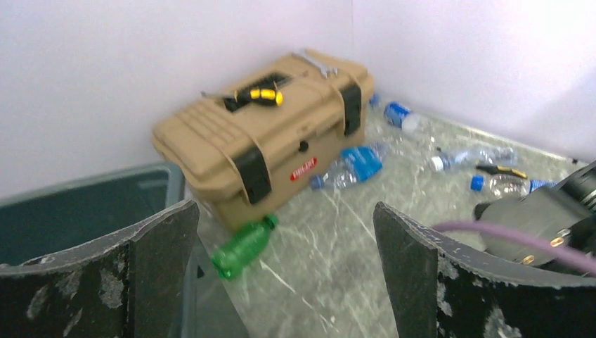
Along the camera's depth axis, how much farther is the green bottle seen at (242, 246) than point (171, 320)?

443 mm

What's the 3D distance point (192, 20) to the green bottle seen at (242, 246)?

445 mm

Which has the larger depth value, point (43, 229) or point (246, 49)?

point (246, 49)

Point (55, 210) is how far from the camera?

288 mm

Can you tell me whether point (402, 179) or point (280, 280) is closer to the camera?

point (280, 280)

